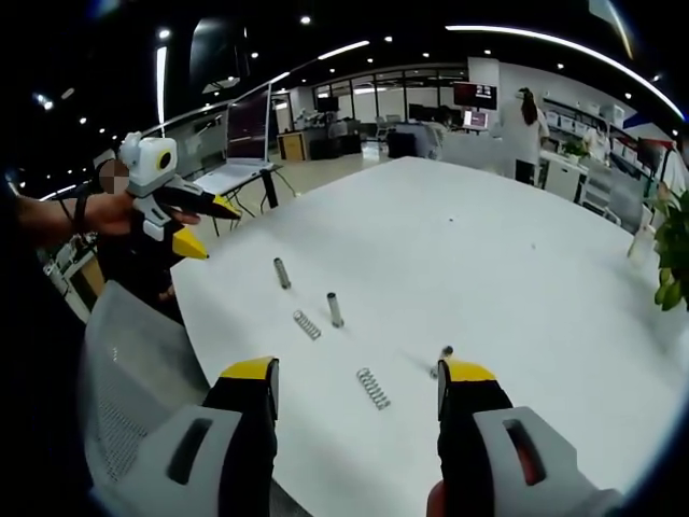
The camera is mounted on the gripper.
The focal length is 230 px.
Query: does the camera sit more than 10 cm from the surface at (319, 420)
A: No
B: Yes
Result: B
Query: the surface at (529, 204) further from lens than the surface at (376, 71)
A: No
B: Yes
Result: A
Query: What depth would a depth sensor at the camera report for the surface at (224, 264)?
A: 25.5 cm
B: 46.5 cm
C: 14.0 cm
Result: B
Query: Can you tell how far the surface at (347, 162) is from the camera?
A: 630.5 cm
B: 434.5 cm
C: 1327.5 cm
D: 914.9 cm
Result: B
Query: How long would a straight line from the surface at (300, 309) to the surface at (376, 71) be?
A: 1516.9 cm
B: 418.5 cm
C: 642.9 cm
D: 987.5 cm
Result: C
